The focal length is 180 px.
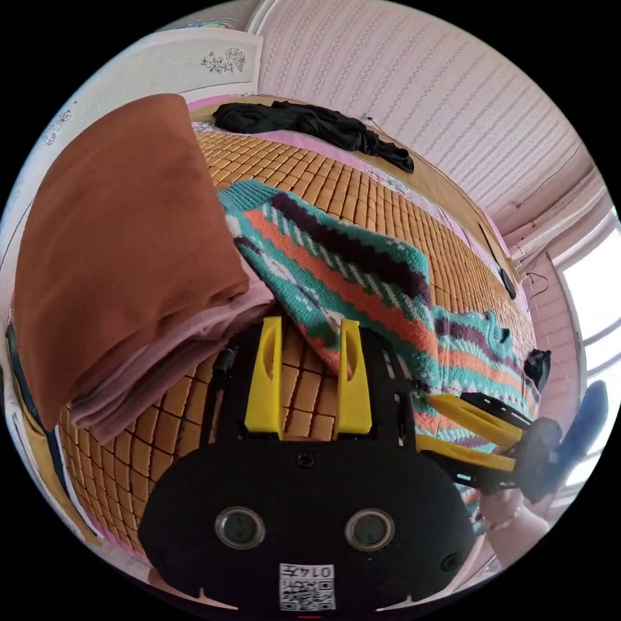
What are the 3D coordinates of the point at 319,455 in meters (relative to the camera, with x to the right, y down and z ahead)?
(0.002, 0.043, 0.047)

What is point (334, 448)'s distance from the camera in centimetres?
4.9

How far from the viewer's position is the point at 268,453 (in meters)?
0.047

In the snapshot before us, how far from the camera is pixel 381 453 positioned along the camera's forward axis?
0.047m

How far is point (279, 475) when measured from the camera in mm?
41

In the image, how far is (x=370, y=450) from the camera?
0.048 meters

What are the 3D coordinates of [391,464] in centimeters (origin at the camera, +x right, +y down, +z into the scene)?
(2.5, 4.7, 4.3)

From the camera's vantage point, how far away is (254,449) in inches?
1.87

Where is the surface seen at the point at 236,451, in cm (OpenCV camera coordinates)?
(-2.5, 4.3, 4.6)

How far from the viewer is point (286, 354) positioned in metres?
0.176

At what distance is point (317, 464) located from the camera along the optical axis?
0.044 m

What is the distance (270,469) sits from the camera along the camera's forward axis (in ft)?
0.140
